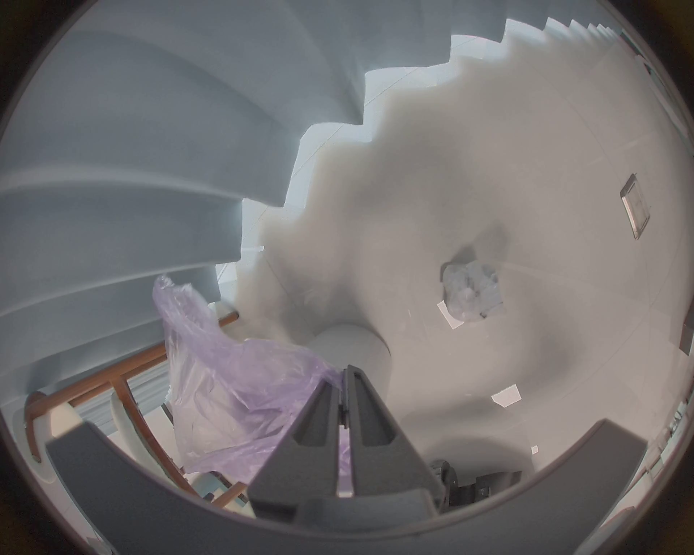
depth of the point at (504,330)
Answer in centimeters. Close to 27.0 centimeters.
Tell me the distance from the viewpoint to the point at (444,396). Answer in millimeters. Looks like 333 millimeters.
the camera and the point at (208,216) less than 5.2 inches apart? nope
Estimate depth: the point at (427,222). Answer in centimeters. The depth is 29.4 centimeters.
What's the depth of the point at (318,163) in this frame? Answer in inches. Around 13.6 inches.
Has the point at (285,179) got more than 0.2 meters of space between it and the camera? yep
